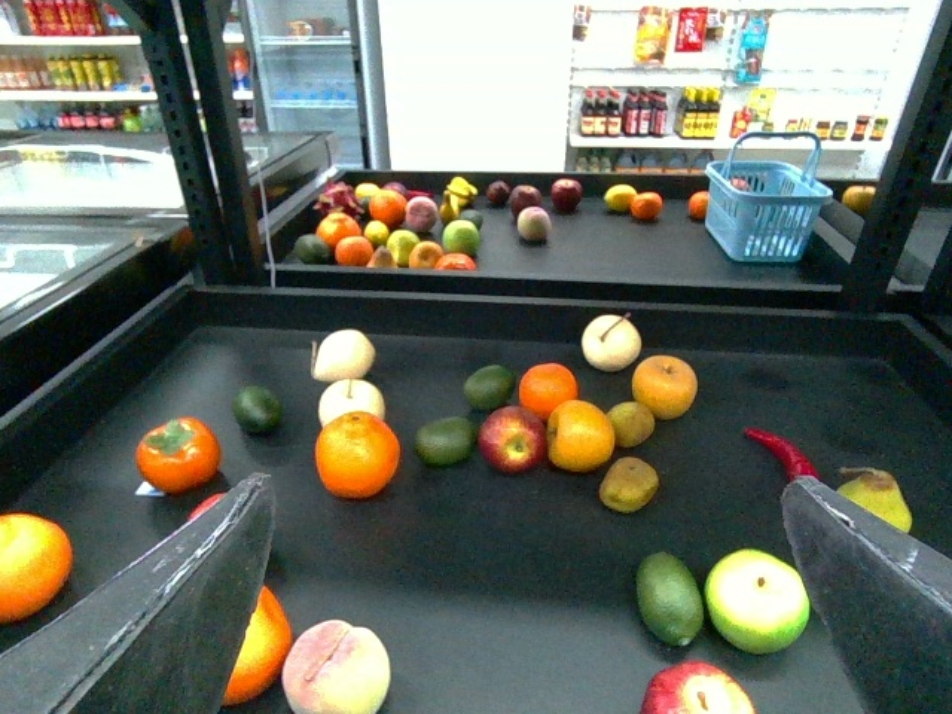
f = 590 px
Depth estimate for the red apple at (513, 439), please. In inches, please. 27.7 in
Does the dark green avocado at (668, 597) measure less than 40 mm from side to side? no
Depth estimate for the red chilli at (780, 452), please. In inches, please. 28.7 in
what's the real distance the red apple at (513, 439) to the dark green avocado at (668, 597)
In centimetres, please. 24.8 cm
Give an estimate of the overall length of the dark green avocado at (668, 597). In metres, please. 0.083 m
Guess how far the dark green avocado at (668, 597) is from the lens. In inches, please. 20.8 in
